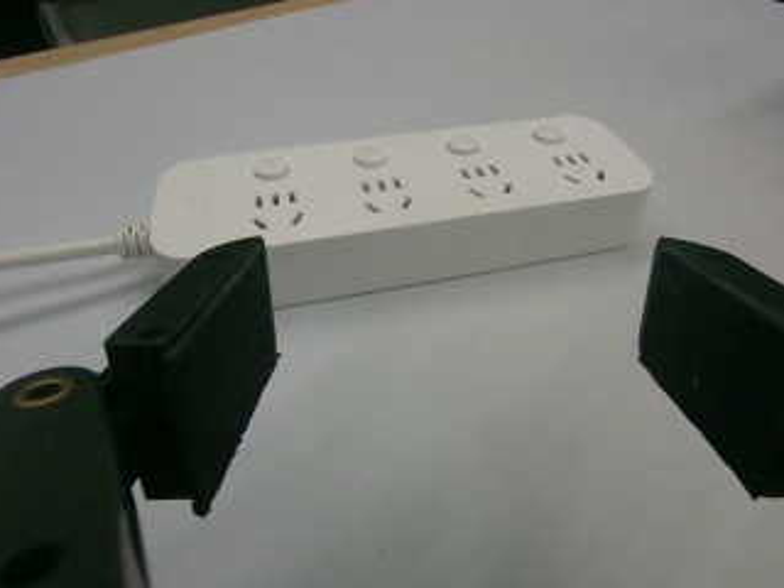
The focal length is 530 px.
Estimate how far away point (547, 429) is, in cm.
16.9
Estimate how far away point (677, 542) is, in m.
0.144
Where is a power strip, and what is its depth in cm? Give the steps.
Position in the image: (380, 214)
Edge pixels: (152, 242), (651, 182)
Size in the image = sqrt((651 - 152)^2 + (242 - 182)^2) = 503 px
Physical size: about 19.5 cm
Distance from the camera = focal length * physical size / size in the image = 530 * 19.5 / 503 = 20.5 cm
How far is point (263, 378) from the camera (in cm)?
9.7
